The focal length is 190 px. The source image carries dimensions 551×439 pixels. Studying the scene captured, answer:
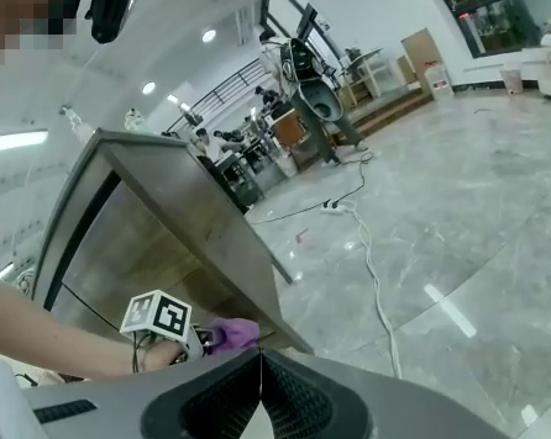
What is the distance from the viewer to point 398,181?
1.036 metres

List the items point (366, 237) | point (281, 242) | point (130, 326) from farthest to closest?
point (281, 242), point (366, 237), point (130, 326)

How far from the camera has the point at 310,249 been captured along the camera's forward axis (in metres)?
0.995

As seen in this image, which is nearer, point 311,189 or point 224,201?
point 224,201

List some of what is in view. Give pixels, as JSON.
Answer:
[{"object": "marble floor", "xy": [508, 249]}]

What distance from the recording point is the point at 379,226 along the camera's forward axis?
82.5cm

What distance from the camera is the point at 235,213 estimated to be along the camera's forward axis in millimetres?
694

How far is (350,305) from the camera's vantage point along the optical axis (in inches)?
22.73

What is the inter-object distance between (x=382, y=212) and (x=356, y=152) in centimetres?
129.9

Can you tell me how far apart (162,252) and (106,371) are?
21.7 centimetres

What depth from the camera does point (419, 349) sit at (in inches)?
13.29

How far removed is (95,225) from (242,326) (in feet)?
1.166

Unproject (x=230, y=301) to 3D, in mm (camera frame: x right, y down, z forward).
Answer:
(-93, 169, 355)

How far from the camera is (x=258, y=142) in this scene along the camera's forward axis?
9.881 feet

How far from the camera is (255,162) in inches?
121.00

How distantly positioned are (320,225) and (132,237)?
1.019 metres

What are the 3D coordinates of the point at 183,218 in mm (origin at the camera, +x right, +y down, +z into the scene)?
(-169, -5, 323)
